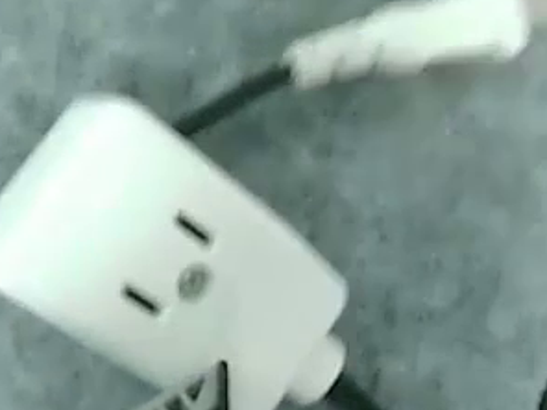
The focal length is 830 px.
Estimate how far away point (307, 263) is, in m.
0.132
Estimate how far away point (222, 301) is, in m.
0.124
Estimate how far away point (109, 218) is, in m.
0.113
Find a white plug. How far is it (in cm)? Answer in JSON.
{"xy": [119, 235], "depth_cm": 11.4}
